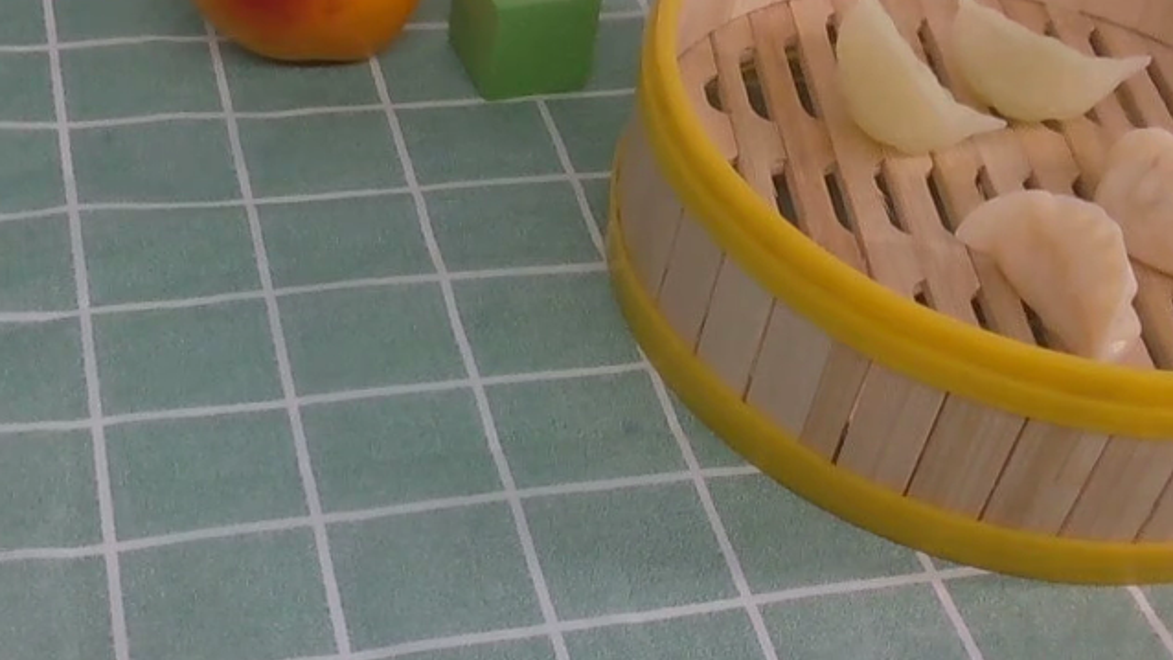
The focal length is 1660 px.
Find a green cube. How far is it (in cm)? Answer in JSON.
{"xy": [526, 0], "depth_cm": 49.1}
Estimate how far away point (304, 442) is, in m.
0.407
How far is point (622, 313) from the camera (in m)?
0.449
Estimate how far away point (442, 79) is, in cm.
51.3
